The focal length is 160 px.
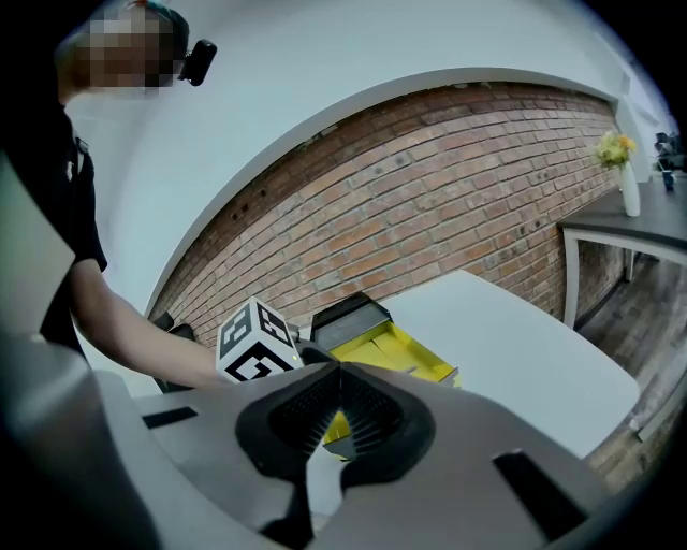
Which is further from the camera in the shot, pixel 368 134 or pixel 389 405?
pixel 368 134

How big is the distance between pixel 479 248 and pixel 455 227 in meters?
0.13

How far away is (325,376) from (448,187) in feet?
2.18

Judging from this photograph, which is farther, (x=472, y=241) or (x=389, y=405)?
(x=472, y=241)

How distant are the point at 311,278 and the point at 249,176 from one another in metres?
0.49

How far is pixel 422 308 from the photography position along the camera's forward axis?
43.1 cm

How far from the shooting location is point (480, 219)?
475 mm

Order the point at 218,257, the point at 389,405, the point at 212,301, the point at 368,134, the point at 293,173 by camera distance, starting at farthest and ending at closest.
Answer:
the point at 212,301
the point at 218,257
the point at 293,173
the point at 368,134
the point at 389,405

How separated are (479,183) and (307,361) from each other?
75.9 centimetres

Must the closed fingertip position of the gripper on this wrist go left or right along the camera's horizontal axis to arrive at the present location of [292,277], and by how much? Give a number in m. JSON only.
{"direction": "left", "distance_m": 0.214}

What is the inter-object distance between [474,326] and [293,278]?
63.7 cm

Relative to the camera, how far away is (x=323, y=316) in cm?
52.3

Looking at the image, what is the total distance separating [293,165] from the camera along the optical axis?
0.55 metres

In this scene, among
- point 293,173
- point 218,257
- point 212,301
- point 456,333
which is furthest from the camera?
point 212,301

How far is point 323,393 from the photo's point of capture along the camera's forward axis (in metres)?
0.09

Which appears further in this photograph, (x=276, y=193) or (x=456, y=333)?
(x=276, y=193)

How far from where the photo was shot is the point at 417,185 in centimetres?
49.6

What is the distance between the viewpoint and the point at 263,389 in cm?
6.5

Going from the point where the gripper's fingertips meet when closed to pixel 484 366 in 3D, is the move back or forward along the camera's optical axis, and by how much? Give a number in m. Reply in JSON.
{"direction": "forward", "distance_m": 0.075}

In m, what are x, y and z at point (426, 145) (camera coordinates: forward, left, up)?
(0.449, -0.297, 0.478)

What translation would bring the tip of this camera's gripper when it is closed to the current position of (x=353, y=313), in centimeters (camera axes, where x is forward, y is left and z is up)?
(36.3, -3.5, -4.9)

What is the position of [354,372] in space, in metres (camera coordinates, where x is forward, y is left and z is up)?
(0.091, -0.007, -0.057)

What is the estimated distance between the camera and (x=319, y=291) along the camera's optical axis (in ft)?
2.19

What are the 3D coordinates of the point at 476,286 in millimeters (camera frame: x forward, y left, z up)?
(379, -368, -21)

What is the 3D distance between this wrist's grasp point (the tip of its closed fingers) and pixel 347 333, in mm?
277

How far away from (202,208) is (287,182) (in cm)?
38.6

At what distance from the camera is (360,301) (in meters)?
0.50
